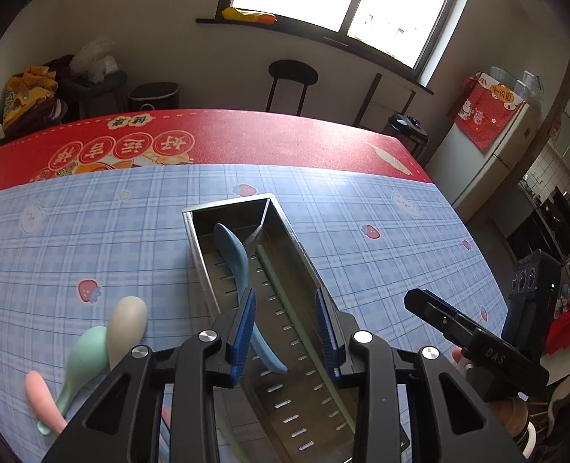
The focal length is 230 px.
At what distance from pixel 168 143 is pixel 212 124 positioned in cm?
10.4

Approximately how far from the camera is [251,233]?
0.256 meters

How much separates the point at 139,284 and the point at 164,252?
0.044m

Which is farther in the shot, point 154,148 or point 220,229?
point 154,148

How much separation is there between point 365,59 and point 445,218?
112.1 centimetres

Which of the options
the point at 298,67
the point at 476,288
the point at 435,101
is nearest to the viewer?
the point at 476,288

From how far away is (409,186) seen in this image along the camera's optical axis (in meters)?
0.437

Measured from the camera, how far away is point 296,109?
44.93 inches

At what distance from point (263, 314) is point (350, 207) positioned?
0.207m

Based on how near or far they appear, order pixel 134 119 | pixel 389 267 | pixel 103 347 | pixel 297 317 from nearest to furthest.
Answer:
pixel 103 347, pixel 297 317, pixel 389 267, pixel 134 119

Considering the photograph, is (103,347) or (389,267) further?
(389,267)

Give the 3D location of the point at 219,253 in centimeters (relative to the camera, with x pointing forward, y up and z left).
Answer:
(22.9, -2.2, 6.7)

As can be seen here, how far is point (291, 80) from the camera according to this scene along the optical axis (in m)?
0.962

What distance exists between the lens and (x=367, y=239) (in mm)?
301

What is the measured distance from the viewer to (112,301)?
164mm

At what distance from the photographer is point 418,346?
21.5 cm

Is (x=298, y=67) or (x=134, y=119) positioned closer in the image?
(x=134, y=119)

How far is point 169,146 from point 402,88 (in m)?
1.521

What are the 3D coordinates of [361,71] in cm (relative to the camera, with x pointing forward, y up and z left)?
(105.1, 93.1, -44.8)

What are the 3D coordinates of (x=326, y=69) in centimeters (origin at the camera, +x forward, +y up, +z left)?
(101.3, 88.1, -22.3)

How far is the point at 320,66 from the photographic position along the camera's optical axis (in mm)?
992

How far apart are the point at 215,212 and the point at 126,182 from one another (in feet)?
0.510

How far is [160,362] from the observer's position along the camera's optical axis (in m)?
0.066
